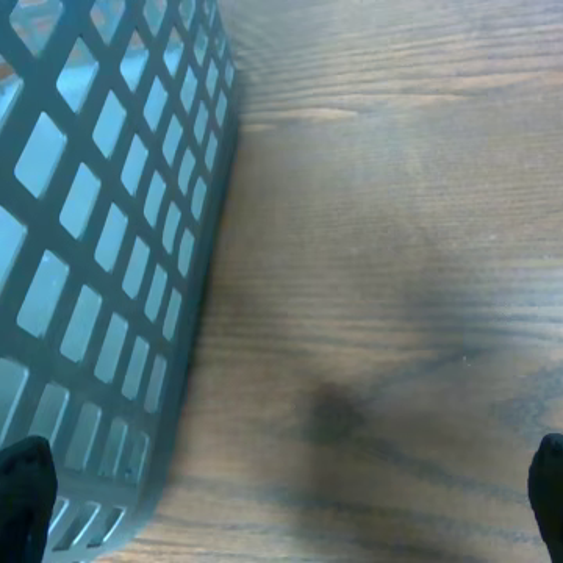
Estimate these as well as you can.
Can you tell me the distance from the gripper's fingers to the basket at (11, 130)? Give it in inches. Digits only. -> 4.5
